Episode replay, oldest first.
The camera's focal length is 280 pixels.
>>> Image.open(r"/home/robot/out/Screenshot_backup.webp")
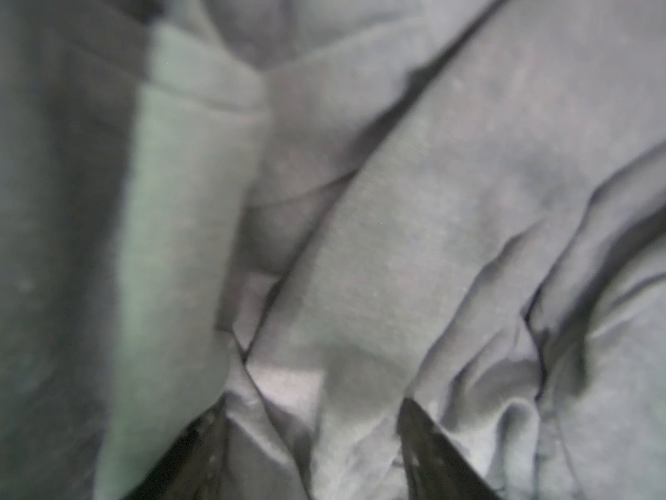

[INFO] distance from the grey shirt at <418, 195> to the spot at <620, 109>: 6 cm.
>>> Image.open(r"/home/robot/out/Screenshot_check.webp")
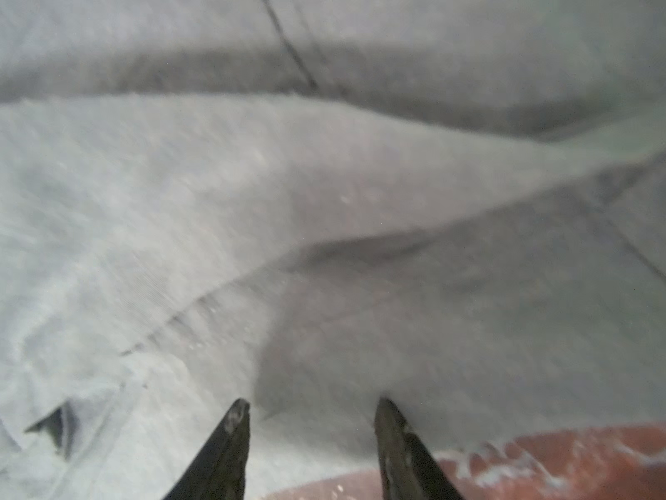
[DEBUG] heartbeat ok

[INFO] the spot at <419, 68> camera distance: 8 cm.
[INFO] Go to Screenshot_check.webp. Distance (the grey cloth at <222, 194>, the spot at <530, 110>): 9 cm.
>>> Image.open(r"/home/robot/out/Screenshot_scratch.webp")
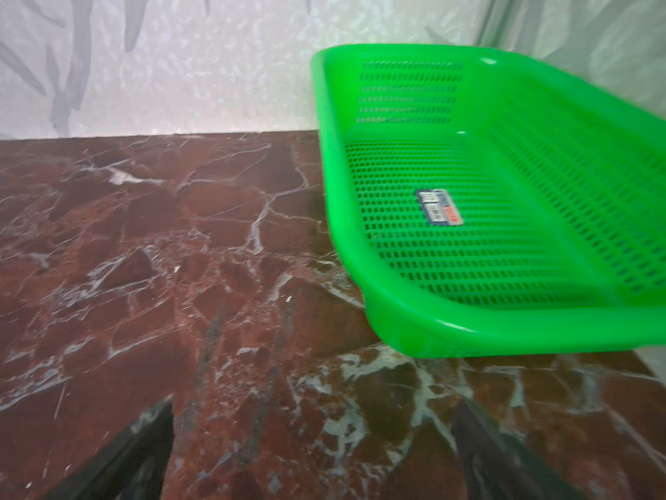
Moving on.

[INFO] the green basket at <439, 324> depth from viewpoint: 11 cm.
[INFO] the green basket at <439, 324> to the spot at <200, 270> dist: 20 cm.
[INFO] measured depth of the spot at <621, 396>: 20 cm.
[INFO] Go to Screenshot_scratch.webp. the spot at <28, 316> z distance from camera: 19 cm.
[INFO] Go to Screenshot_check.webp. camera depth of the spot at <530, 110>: 8 cm.
